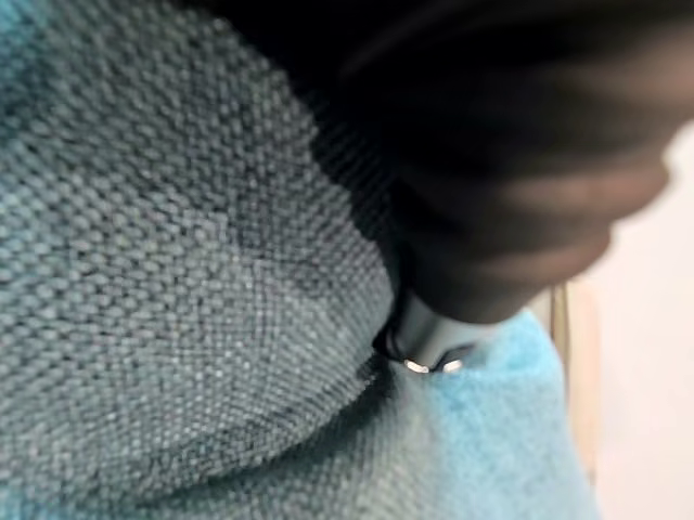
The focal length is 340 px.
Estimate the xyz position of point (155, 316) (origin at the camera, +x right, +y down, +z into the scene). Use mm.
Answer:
(-40, 7, 68)

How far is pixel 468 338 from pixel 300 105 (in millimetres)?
60

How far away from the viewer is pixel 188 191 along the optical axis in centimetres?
6.3

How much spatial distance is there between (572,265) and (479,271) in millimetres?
18

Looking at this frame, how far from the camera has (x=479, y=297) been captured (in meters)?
0.070

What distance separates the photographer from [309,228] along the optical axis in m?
0.069

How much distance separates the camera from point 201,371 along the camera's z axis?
7.2 cm

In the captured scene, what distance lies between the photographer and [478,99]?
6.1cm

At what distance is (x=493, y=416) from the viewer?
8.2cm

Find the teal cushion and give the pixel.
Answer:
(164,271)

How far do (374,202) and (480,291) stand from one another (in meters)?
0.028

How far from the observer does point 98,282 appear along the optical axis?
0.204 feet

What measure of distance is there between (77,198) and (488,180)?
0.069 m

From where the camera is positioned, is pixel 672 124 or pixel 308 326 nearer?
pixel 672 124

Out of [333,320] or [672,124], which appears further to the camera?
[333,320]

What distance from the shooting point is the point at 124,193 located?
61mm

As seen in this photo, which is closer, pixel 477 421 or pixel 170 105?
pixel 170 105

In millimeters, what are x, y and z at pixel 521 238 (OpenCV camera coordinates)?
(29, -7, 60)
